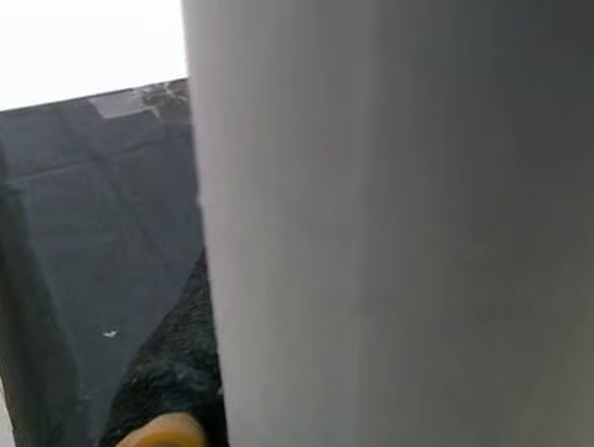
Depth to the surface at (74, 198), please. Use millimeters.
Roughly 438mm
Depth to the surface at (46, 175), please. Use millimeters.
Roughly 465mm
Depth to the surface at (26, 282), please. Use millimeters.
Roughly 366mm
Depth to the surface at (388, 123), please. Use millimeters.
Roughly 44mm
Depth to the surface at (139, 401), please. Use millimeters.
Roughly 69mm
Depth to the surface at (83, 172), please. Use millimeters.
Roughly 471mm
